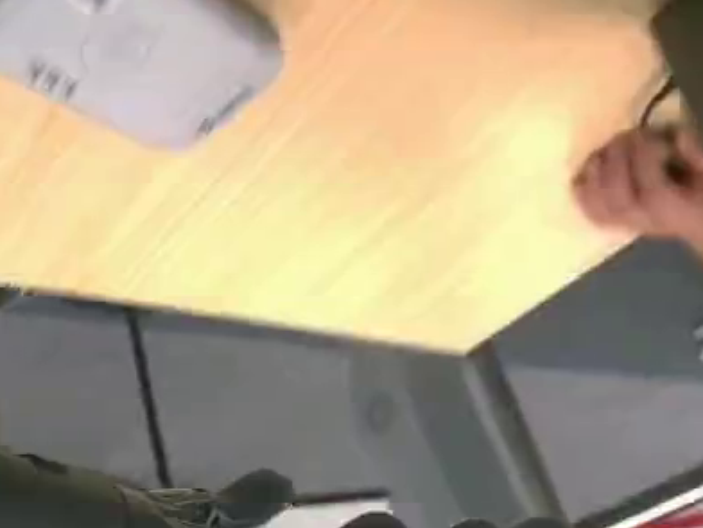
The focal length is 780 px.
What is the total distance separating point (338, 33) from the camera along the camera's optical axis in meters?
0.408

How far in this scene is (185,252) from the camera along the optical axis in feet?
1.719

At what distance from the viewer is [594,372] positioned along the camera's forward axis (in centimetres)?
344.5

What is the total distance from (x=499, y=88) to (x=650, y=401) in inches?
155.83

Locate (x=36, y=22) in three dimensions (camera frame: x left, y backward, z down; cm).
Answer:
(12.4, -32.1, -9.5)

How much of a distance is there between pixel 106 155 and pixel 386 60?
15.9cm

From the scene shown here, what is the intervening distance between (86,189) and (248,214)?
0.106 meters

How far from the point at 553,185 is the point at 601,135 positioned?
0.182 ft

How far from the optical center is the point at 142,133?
387 mm

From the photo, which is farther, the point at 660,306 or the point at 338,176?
the point at 660,306

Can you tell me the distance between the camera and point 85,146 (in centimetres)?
41.6

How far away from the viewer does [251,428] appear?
2773 mm

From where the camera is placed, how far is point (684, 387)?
403.8 centimetres

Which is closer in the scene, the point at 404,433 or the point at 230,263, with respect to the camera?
the point at 230,263

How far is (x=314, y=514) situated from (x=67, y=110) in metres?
3.515

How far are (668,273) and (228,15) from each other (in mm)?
2721

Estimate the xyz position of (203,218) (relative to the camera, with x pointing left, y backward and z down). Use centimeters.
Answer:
(9.3, -50.2, -2.8)

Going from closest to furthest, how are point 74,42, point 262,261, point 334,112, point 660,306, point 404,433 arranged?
point 74,42, point 334,112, point 262,261, point 404,433, point 660,306

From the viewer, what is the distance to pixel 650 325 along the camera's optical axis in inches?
124.60

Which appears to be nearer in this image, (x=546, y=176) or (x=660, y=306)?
(x=546, y=176)

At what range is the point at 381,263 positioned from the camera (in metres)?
0.617

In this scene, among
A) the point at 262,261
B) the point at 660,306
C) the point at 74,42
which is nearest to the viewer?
the point at 74,42

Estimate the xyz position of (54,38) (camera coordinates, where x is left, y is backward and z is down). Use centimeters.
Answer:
(12.0, -32.9, -9.1)
